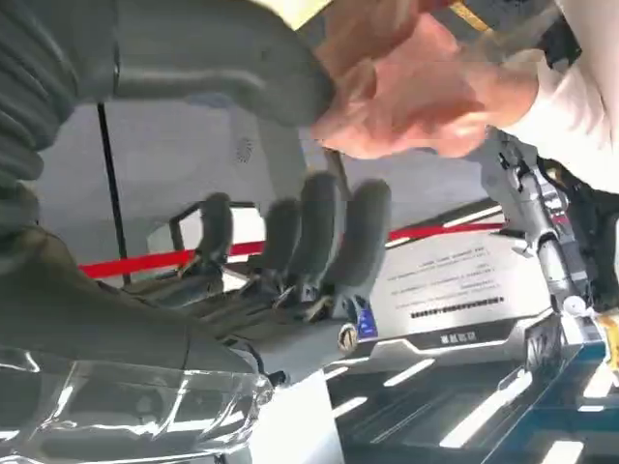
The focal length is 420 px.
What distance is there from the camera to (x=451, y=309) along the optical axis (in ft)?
24.944

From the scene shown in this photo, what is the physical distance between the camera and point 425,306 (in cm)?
789.6

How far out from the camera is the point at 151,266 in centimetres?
139.5

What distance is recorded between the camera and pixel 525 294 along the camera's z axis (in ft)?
22.471
